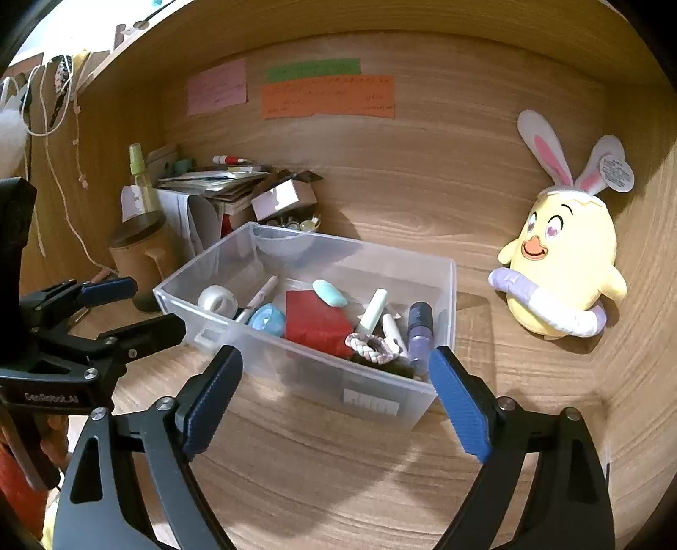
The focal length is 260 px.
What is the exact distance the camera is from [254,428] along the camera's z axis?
0.598 ft

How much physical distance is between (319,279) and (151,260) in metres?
0.215

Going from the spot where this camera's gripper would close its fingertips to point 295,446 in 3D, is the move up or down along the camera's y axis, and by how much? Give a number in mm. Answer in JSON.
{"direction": "down", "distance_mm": 91}

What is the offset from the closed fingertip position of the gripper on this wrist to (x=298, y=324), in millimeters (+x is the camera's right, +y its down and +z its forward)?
(-32, 1, 92)

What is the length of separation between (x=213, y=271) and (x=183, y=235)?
3.63 inches

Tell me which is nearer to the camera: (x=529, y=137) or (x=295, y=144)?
(x=529, y=137)

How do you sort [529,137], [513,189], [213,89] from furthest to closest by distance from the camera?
[213,89]
[513,189]
[529,137]

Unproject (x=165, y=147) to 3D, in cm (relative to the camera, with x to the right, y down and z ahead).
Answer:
(-32.8, -26.1, 38.1)

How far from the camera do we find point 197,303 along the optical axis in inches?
10.15

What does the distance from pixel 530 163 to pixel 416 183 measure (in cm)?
17.5

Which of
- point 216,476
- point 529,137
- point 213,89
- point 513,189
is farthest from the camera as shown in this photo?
point 213,89

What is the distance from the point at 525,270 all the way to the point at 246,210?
37.6 cm

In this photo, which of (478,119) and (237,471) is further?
(478,119)

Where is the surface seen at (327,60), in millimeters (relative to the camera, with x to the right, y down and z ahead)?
(-8, -313, 272)

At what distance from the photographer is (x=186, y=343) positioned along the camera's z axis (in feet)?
0.830

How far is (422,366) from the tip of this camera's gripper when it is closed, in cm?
10.9

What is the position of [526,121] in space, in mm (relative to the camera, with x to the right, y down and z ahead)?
(244, -203, 216)

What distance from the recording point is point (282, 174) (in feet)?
1.148

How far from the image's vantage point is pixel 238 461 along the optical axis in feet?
0.512

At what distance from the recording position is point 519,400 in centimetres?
18.5

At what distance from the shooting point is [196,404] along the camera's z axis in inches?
2.55

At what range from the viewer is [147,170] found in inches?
13.27

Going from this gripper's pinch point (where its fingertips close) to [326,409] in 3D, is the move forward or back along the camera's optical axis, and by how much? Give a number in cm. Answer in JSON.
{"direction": "forward", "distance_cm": 7.1}

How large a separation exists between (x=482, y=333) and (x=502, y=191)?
0.651ft

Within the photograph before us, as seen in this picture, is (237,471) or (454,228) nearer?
(237,471)

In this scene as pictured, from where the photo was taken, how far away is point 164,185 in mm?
338

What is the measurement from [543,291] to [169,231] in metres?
0.465
